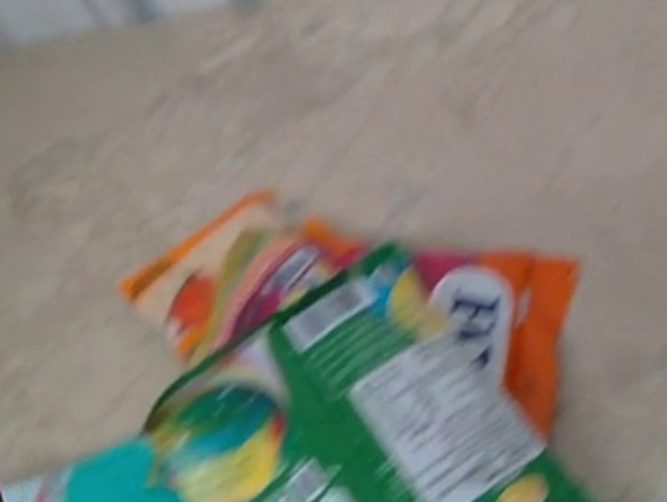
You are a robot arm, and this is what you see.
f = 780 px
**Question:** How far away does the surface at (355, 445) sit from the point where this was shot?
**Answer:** The camera is 28.6 cm from the surface at (355, 445).

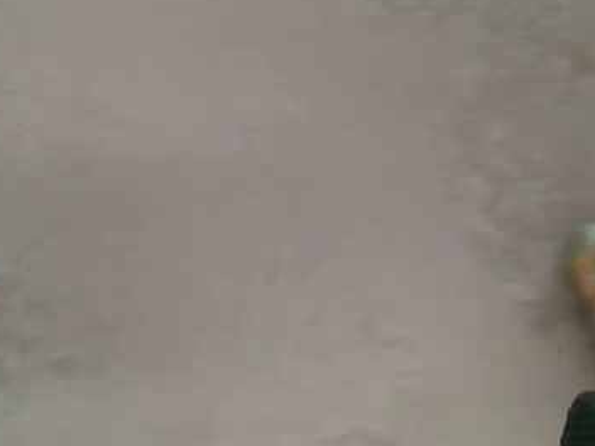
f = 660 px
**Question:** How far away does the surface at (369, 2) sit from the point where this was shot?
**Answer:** The camera is 43.1 cm from the surface at (369, 2).

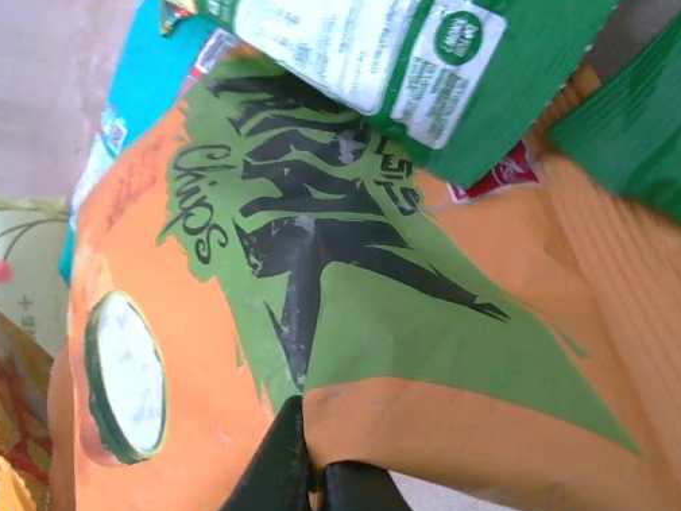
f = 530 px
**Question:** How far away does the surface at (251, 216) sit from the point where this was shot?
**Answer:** The camera is 11.5 cm from the surface at (251, 216).

